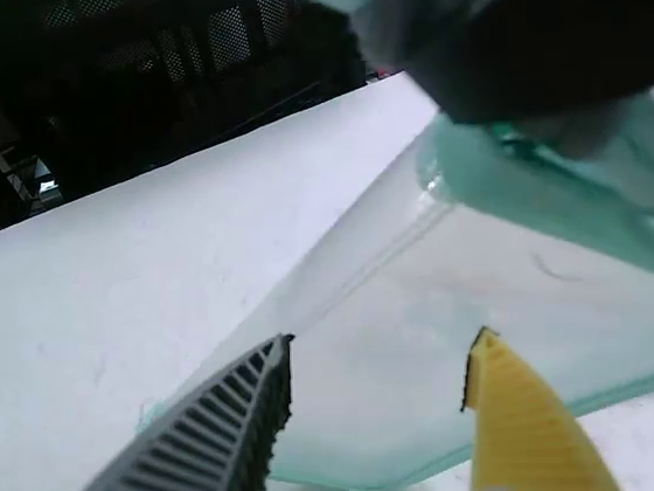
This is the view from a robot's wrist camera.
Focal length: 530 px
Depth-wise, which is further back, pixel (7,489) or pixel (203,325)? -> pixel (203,325)
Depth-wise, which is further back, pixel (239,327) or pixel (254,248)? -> pixel (254,248)
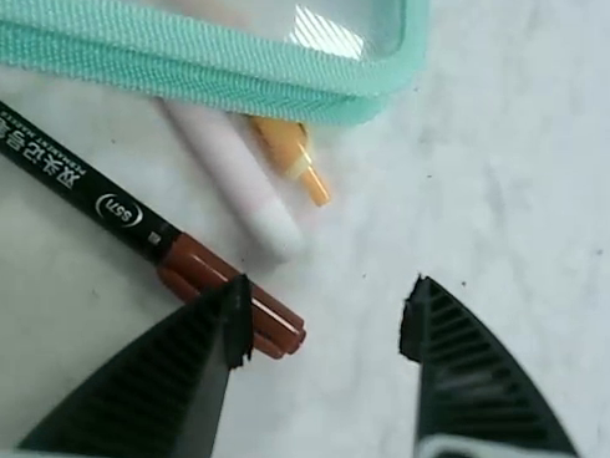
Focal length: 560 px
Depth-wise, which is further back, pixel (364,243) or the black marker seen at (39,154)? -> pixel (364,243)
